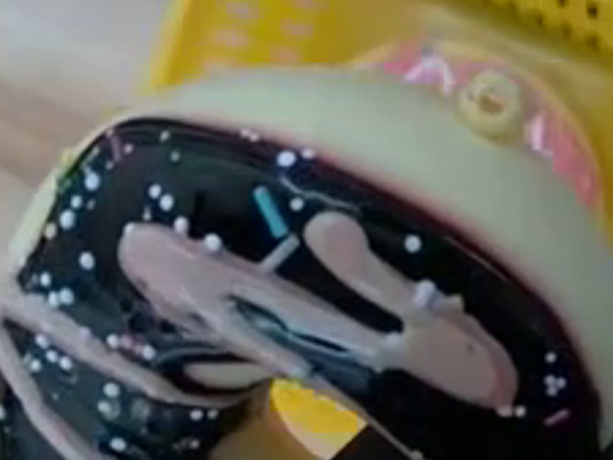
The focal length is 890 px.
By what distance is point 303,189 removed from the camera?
0.264 ft

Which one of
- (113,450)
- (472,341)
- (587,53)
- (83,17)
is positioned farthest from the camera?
(83,17)

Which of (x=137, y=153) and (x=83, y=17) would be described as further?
(x=83, y=17)

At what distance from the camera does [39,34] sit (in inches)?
11.17

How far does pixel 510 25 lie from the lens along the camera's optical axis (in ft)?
0.733

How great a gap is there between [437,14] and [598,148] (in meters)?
0.054

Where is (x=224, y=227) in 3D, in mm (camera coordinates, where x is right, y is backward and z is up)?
(-7, -84, 0)

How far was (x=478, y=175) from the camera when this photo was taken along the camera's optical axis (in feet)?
0.273

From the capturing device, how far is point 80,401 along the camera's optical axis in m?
0.102

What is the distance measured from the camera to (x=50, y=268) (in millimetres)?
98

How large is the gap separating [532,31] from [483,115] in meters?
0.145

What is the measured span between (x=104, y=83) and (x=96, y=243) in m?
0.193

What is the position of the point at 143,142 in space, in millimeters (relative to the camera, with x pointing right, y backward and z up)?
(-15, -88, 8)

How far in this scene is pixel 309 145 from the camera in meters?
0.082

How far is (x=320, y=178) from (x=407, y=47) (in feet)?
0.492

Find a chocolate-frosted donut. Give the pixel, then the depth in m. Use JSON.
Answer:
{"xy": [292, 347], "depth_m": 0.086}

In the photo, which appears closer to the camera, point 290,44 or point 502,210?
point 502,210

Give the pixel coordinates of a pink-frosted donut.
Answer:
[467,88]

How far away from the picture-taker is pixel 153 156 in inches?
3.44
